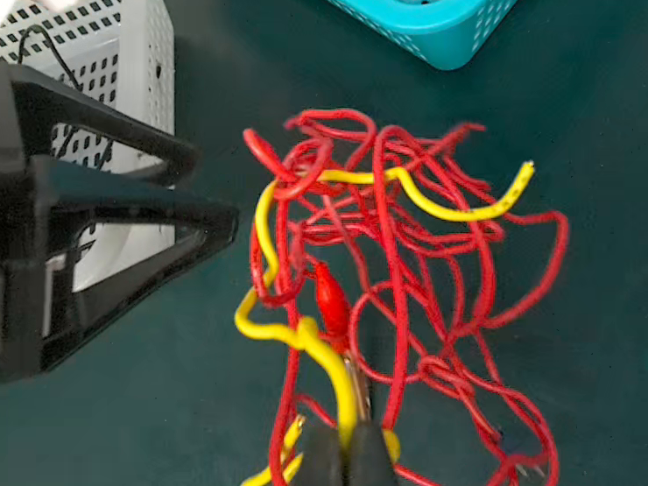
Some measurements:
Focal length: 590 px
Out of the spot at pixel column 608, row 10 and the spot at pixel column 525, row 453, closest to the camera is the spot at pixel column 525, row 453.
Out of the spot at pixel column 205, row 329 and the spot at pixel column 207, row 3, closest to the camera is the spot at pixel column 205, row 329.
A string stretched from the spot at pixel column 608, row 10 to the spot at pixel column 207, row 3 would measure 0.283 meters.
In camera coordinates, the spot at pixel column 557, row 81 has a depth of 0.334 meters.
